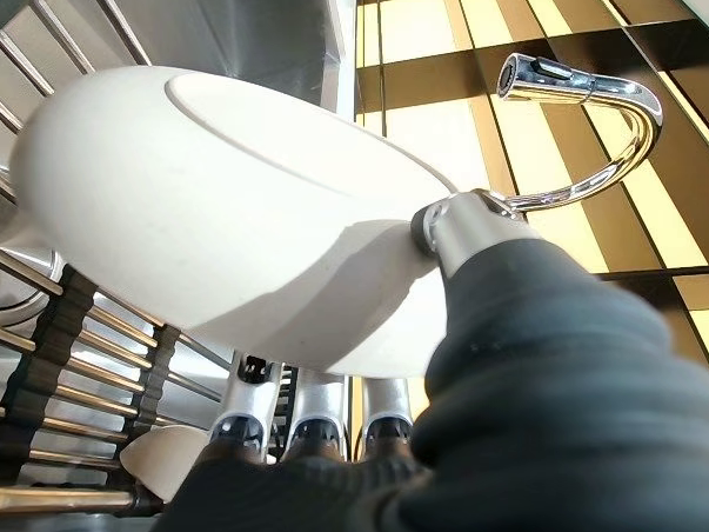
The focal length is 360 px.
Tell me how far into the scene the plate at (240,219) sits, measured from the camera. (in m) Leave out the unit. 0.091
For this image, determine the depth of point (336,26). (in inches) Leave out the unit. 24.0
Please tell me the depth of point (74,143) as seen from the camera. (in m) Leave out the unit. 0.092
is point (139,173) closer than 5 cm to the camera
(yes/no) no
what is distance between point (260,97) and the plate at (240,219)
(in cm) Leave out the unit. 10.8
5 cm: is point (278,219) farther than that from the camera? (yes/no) yes
